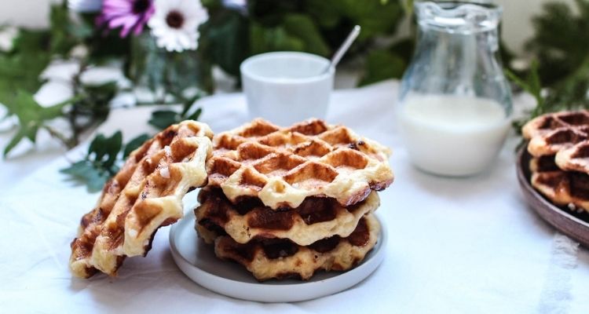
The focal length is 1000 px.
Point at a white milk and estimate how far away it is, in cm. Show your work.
Location: (452, 132)
Edge pixels: (402, 128), (505, 136)
Size in pixels = sqrt((505 - 402)**2 + (136 - 128)**2) = 103 px
True size ~ 8.5 cm
Distance from the camera = focal length * true size / size in pixels = 1000 * 8.5 / 103 = 82.5 cm
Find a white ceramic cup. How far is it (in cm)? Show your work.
Location: (287, 86)
Edge pixels: (243, 83), (332, 89)
Size in pixels = sqrt((332 - 243)**2 + (89 - 83)**2) = 89 px
True size ~ 7.9 cm
Distance from the camera = focal length * true size / size in pixels = 1000 * 7.9 / 89 = 88.8 cm
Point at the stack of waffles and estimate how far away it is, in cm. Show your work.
Location: (292, 198)
Edge pixels: (195, 209), (391, 182)
Size in pixels = sqrt((391 - 195)**2 + (209 - 182)**2) = 198 px
True size ~ 13.2 cm
Distance from the camera = focal length * true size / size in pixels = 1000 * 13.2 / 198 = 66.7 cm
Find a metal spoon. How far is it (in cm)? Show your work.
Location: (343, 48)
Edge pixels: (324, 72), (359, 25)
Size in pixels = sqrt((359 - 324)**2 + (72 - 25)**2) = 59 px
True size ~ 5.0 cm
Distance from the camera = focal length * true size / size in pixels = 1000 * 5.0 / 59 = 84.7 cm
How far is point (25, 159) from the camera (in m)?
0.89
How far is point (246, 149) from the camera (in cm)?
71.0
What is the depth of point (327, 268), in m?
0.67
